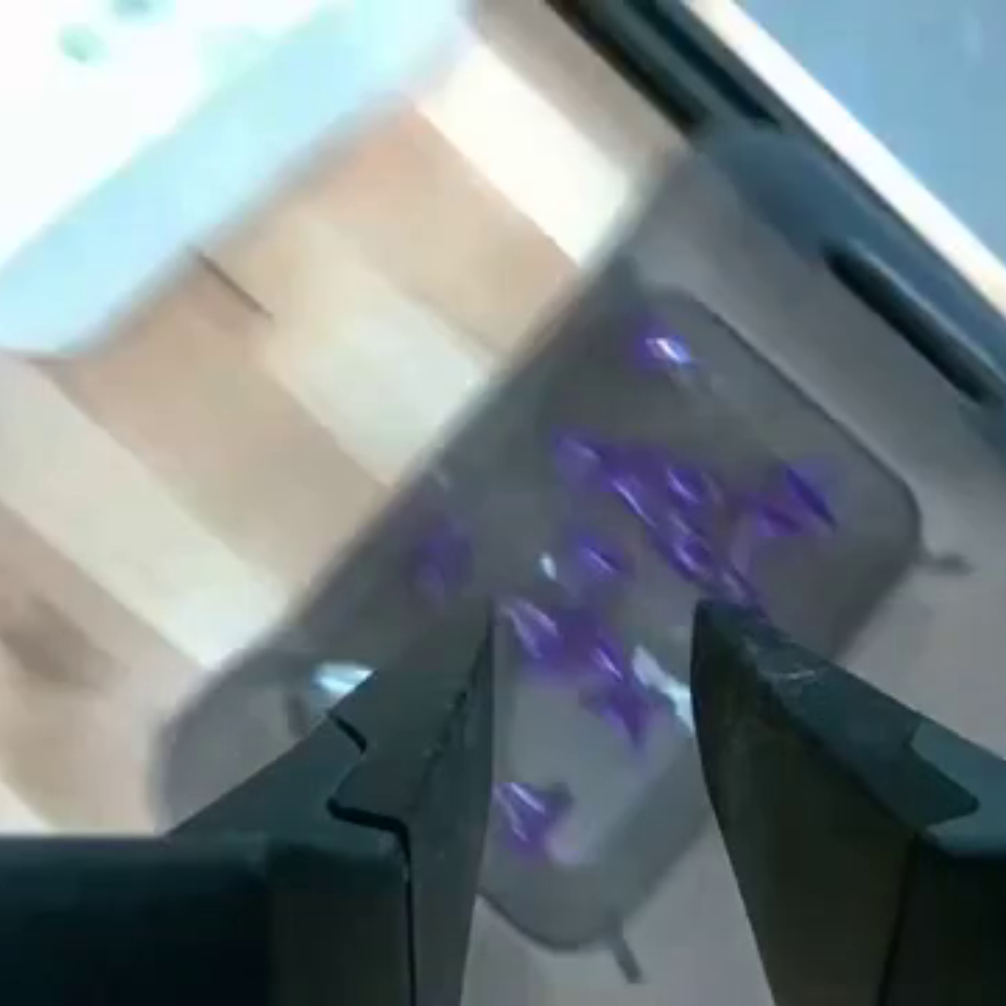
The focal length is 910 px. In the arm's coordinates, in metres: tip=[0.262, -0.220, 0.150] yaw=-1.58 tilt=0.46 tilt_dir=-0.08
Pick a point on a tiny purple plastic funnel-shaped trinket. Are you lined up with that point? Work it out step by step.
Tiny purple plastic funnel-shaped trinket: at (529, 806)
Spot straight below the gripper: (544, 618)
Gap right in the image ≈ -0.005 m
Gap up in the image ≈ -0.053 m
Image right, in the arm's axes = (cos(yaw), sin(yaw)) = (cos(-1.58), sin(-1.58)) = (-0.009, -1.000)
Image up, in the arm's axes = (-sin(yaw), cos(yaw)) = (1.000, -0.009)
Move = gap right × image right + gap up × image up = -0.005 × (-0.009, -1.000) + (-0.053) × (1.000, -0.009) = (-0.053, 0.005) m
Goal = tip + move = (0.262, -0.220) + (-0.053, 0.005) = (0.209, -0.215) m
Length of the move = √((-0.053)² + 0.005²) = 0.053 m
Lined up (within 0.02 m)? 0.053 ≥ 0.02, so no
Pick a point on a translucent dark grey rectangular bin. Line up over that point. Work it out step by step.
Translucent dark grey rectangular bin: at (786, 437)
Spot straight below the gripper: (544, 618)
Gap right in the image ≈ 0.072 m
Gap up in the image ≈ 0.054 m
Image right, in the arm's axes = (cos(yaw), sin(yaw)) = (cos(-1.58), sin(-1.58)) = (-0.009, -1.000)
Image up, in the arm's axes = (-sin(yaw), cos(yaw)) = (1.000, -0.009)
Move = gap right × image right + gap up × image up = 0.072 × (-0.009, -1.000) + 0.054 × (1.000, -0.009) = (0.053, -0.072) m
Goal = tip + move = (0.262, -0.220) + (0.053, -0.072) = (0.315, -0.292) m
Length of the move = √(0.053² + (-0.072)²) = 0.089 m
Lined up before the move (within 0.02 m)? 0.089 ≥ 0.02, so no
